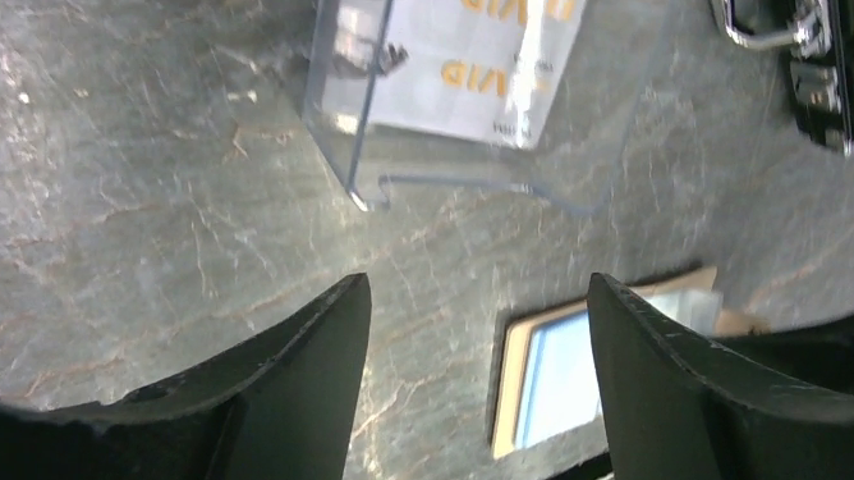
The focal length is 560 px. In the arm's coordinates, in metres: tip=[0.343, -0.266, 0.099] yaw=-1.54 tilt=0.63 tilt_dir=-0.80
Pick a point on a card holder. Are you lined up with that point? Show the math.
Card holder: pixel (497, 9)
Going straight down, the gripper lands at: (373, 175)
Error right in the picture ≈ 0.040 m
Error up in the picture ≈ 0.063 m
Picture right, in the arm's axes = (cos(yaw), sin(yaw)) = (cos(-1.54), sin(-1.54)) = (0.031, -1.000)
Picture up, in the arm's axes = (-sin(yaw), cos(yaw)) = (1.000, 0.031)
Move = error right · picture right + error up · picture up = 0.040 · (0.031, -1.000) + 0.063 · (1.000, 0.031) = (0.064, -0.038) m
New position = tip + move = (0.343, -0.266) + (0.064, -0.038) = (0.407, -0.304) m
Length of the move = √(0.064² + (-0.038)²) = 0.074 m
Lined up (within 0.02 m)? 0.074 ≥ 0.02, so no
